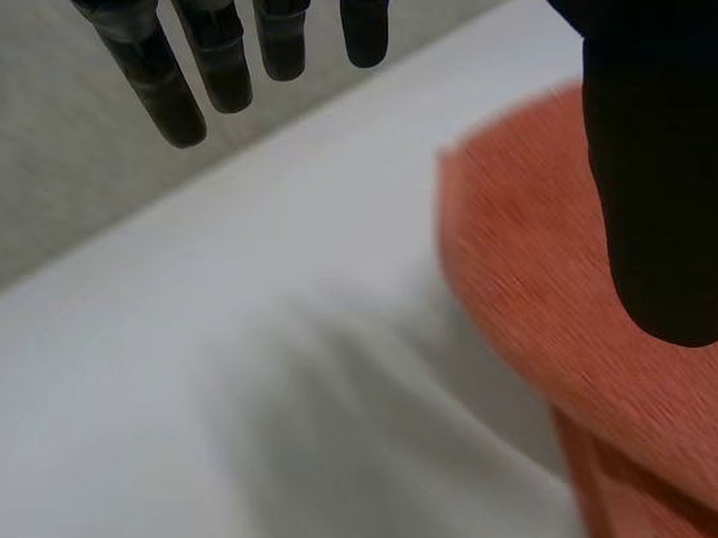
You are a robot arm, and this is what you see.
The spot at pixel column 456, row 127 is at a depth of 45.3cm.
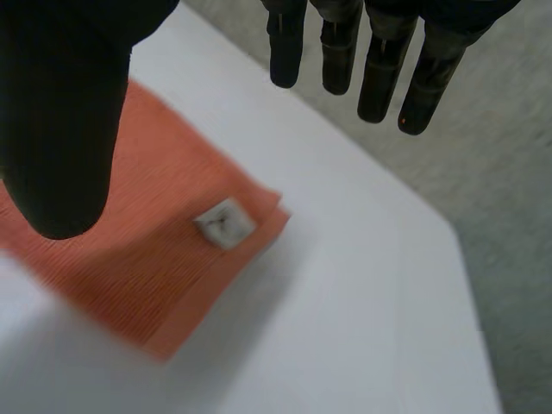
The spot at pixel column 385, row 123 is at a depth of 63.9cm.
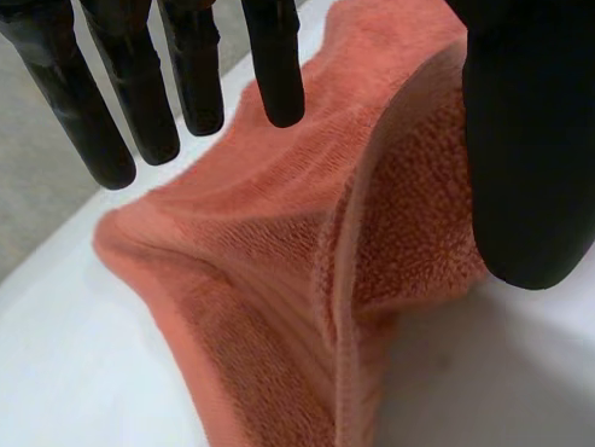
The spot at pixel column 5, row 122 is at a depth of 58.2cm.
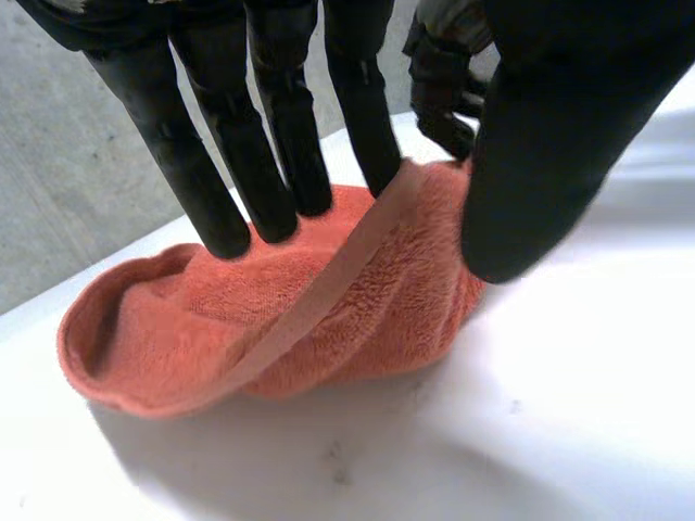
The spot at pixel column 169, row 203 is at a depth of 78.1cm.
